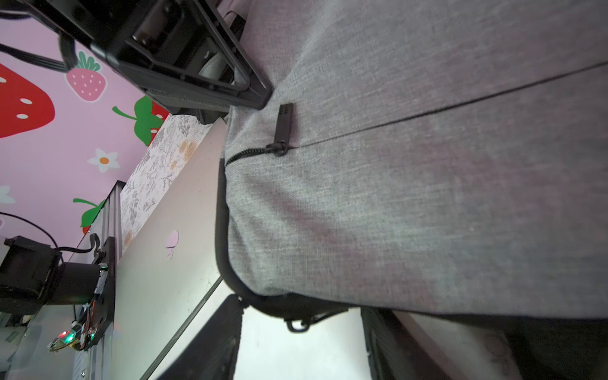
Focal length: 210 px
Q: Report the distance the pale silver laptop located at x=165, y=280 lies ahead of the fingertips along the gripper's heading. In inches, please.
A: Around 4.8 in
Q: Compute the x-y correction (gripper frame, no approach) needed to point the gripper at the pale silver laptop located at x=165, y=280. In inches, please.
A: Left: 6.5 in, down: 4.9 in
